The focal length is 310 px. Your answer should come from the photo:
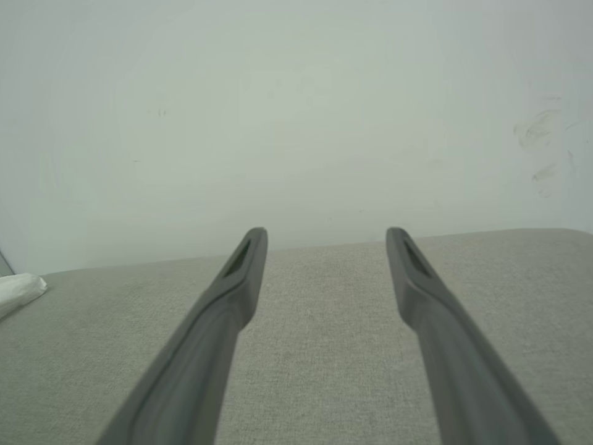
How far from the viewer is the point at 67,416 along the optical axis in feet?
0.910

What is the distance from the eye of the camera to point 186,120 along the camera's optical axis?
0.646m

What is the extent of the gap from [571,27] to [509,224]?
1.210 feet

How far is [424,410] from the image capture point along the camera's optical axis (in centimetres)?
21.7

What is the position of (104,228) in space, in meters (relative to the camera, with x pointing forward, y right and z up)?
(0.805, -0.488, -0.015)

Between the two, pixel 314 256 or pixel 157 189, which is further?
pixel 157 189

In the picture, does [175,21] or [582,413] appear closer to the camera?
[582,413]

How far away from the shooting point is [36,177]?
30.69 inches

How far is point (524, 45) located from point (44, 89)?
966 mm

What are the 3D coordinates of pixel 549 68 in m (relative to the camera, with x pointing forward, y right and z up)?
(0.480, 0.445, 0.273)

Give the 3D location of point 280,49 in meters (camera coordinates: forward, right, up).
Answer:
(0.557, -0.029, 0.321)

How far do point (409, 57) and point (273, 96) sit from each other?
0.261 meters

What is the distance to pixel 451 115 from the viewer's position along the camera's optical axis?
0.543 metres

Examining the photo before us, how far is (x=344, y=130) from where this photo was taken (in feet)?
1.942

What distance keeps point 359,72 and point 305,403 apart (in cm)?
53.3

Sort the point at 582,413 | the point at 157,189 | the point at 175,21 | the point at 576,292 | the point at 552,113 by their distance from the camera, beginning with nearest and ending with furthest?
the point at 582,413, the point at 576,292, the point at 552,113, the point at 175,21, the point at 157,189

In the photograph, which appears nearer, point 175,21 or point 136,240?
point 175,21

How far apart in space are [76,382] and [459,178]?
0.661m

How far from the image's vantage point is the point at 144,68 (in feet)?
2.035

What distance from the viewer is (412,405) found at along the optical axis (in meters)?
0.222

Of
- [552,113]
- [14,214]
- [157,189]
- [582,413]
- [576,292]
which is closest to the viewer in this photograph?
[582,413]

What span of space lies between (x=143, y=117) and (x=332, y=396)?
65.8cm

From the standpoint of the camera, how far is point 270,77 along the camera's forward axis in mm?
581
